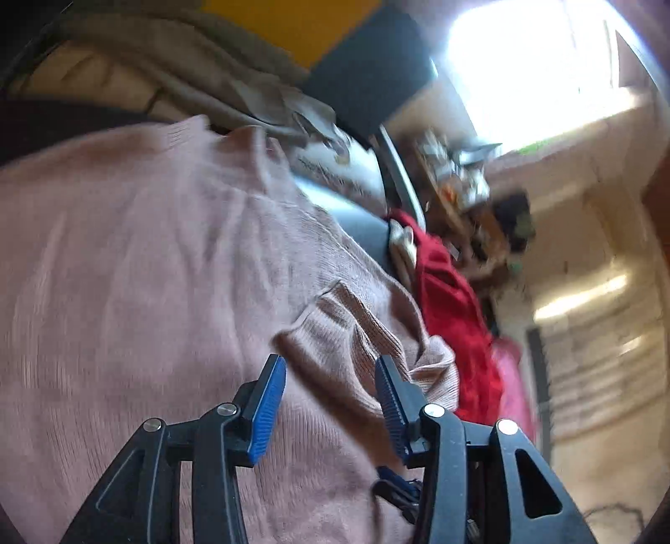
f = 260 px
Pixel (x=146, y=292) sits deeper in the scene than pixel (x=254, y=406), by 46 millimeters.
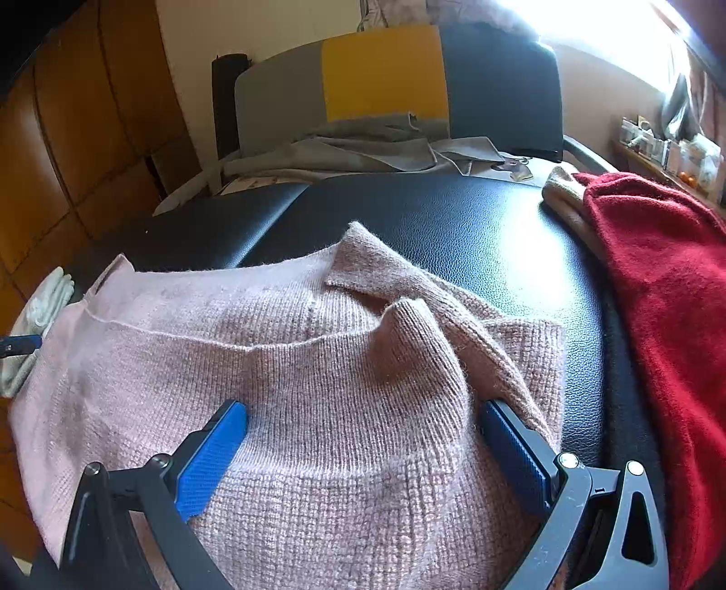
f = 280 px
Pixel (x=303, y=86) sits deeper in the scene than pixel (x=333, y=414), by 533 millimeters.
